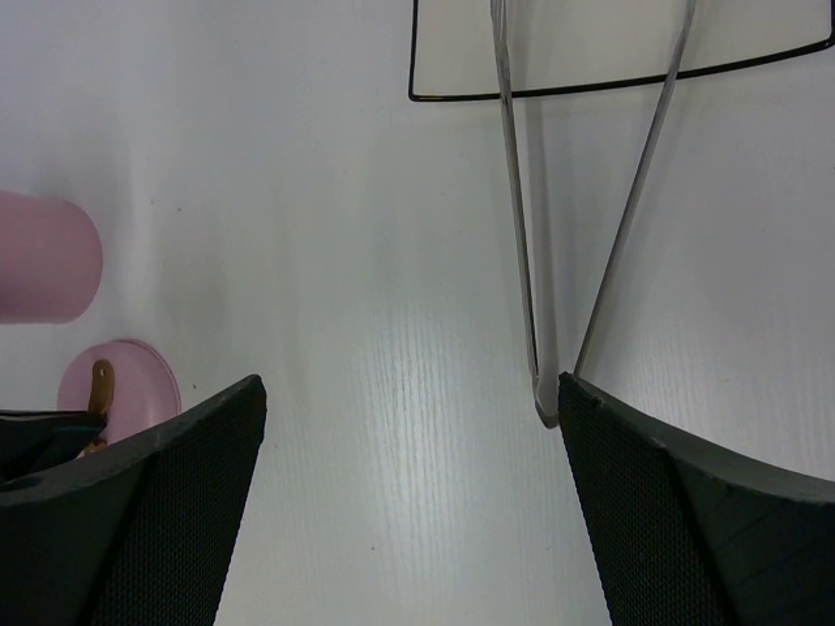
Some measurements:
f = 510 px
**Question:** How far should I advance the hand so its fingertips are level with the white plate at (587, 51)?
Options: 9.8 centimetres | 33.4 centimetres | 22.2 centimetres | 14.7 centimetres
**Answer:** 22.2 centimetres

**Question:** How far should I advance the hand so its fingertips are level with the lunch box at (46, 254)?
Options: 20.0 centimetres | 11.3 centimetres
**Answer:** 20.0 centimetres

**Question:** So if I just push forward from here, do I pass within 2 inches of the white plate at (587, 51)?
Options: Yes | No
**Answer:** No

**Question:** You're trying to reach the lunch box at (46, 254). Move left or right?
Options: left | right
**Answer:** left

